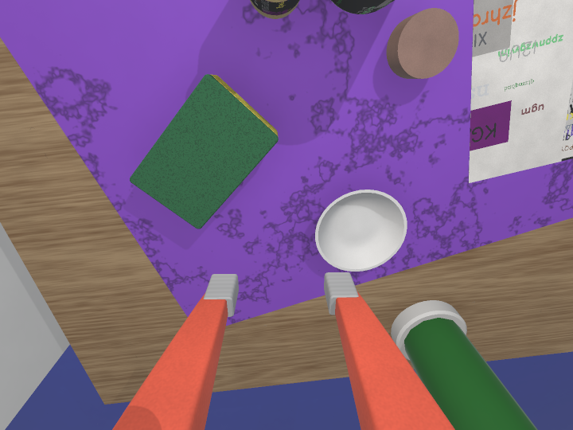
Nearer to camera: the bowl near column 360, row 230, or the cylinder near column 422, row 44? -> The cylinder is the nearer one.
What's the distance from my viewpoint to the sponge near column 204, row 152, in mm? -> Close to 241 millimeters.
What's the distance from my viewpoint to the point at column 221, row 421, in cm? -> Approximately 195.4 centimeters.
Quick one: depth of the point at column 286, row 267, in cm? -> 33.6 centimeters.
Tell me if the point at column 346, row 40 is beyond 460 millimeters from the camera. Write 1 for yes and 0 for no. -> 0
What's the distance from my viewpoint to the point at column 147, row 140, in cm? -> 27.0 centimeters from the camera.
